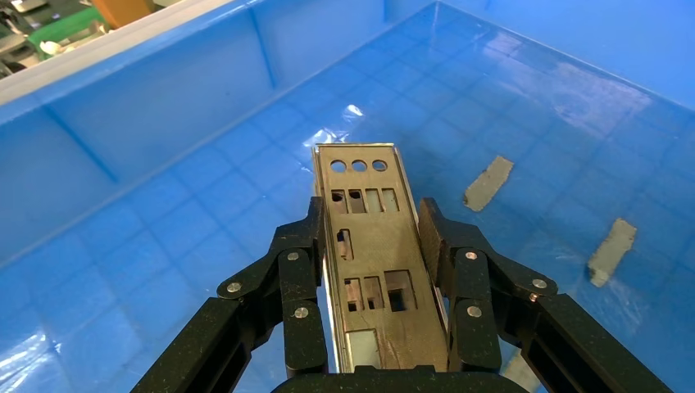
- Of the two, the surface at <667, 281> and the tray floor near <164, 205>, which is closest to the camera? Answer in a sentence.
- Of the surface at <667, 281> and the tray floor near <164, 205>, the camera is closer to the surface at <667, 281>.
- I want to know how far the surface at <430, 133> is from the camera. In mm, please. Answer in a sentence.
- The surface at <430, 133> has a depth from the camera of 238mm.
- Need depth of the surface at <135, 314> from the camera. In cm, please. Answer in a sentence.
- The distance from the camera to the surface at <135, 314> is 17.9cm.
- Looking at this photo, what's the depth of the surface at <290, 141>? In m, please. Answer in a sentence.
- From the viewpoint of this photo, the surface at <290, 141> is 0.240m away.
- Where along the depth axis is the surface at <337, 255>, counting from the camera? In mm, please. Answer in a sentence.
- The estimated depth of the surface at <337, 255> from the camera is 154mm.
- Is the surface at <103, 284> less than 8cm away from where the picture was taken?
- No
